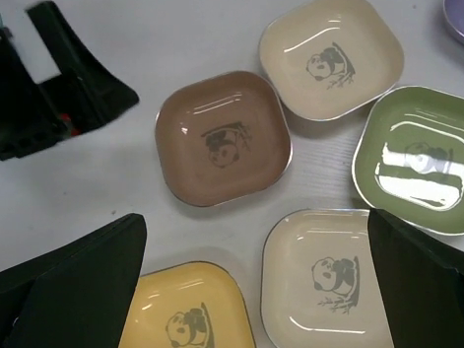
### Is the panda drawing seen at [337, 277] wider than a width of 3.3 cm?
(A) No
(B) Yes
(B) Yes

### With the green plate seen at [432, 157] as the goal, is the required motion of the panda drawing to the left or to the right in the image?
(A) right
(B) left
(A) right

### Please say which way the cream plate seen at [323, 316] must be moved horizontally for it to be centred in this photo.
(A) left
(B) right
(A) left

### With respect to the green plate seen at [432, 157], does the panda drawing appear down or up in the frame?
(A) down
(B) up
(A) down

### When the green plate seen at [432, 157] is moved to the cream plate seen at [323, 316], is the motion up or down in the image?
(A) up
(B) down
(B) down

